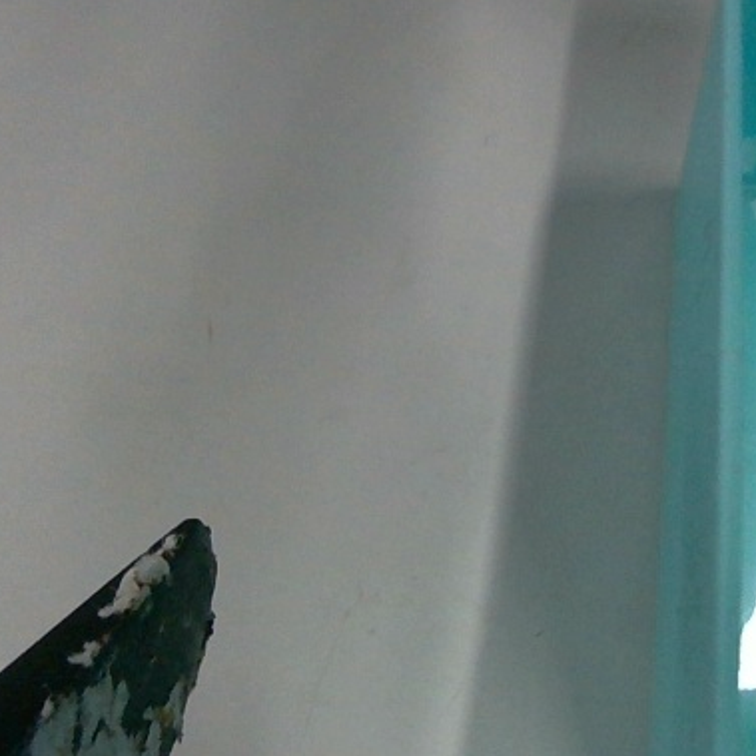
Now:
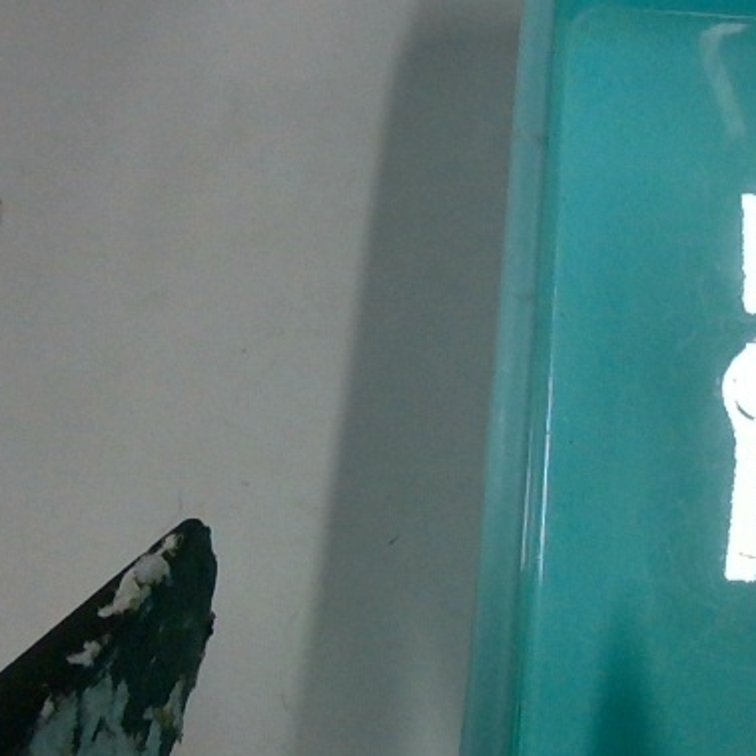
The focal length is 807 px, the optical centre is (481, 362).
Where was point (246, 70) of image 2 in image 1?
[411, 222]
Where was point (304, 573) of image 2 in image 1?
[465, 658]
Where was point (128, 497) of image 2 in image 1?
[317, 584]
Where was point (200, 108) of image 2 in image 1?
[373, 253]
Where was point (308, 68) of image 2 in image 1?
[462, 223]
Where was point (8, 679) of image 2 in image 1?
on the gripper
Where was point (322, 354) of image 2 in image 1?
[478, 469]
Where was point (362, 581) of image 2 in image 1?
[513, 668]
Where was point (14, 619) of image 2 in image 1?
[222, 684]
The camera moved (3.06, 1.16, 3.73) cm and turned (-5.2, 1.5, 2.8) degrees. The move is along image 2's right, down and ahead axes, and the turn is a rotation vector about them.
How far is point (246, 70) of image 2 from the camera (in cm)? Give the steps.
Same point in image 1: (411, 222)
Lens distortion: small
Corrected for the turn = (411, 222) rotated by (5.2, -1.5, -2.8) degrees = (379, 149)
Shift in x = 379 − 246 = 133 px
Pixels from centre = 379 − 481 = -102 px
Depth = (focal length × move right − pixels from centre × move ahead) ÷ shift = (807 × 3.06 − (-102) × 3.73) ÷ 133 = (2469.42 − (-380.46)) ÷ 133 = 2849.88 ÷ 133 = 21.4 cm
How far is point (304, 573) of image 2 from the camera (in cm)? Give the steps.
Same point in image 1: (465, 658)
Lens distortion: small
Corrected for the turn = (465, 658) rotated by (5.2, -1.5, -2.8) degrees = (457, 578)
Shift in x = 457 − 304 = 153 px
Pixels from centre = 457 − 481 = -24 px
Depth = (focal length × move right − pixels from centre × move ahead) ÷ shift = (807 × 3.06 − (-24) × 3.73) ÷ 153 = (2469.42 − (-89.52)) ÷ 153 = 2558.94 ÷ 153 = 16.7 cm
